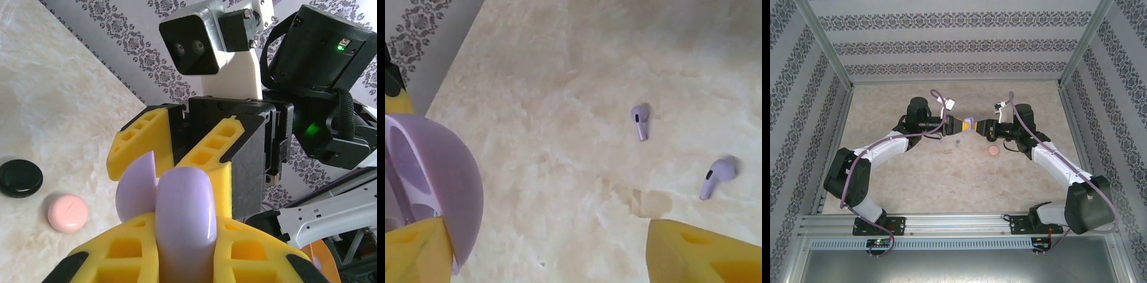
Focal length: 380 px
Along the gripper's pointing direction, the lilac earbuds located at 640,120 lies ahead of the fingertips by 22.4cm.
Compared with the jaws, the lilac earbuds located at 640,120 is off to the right.
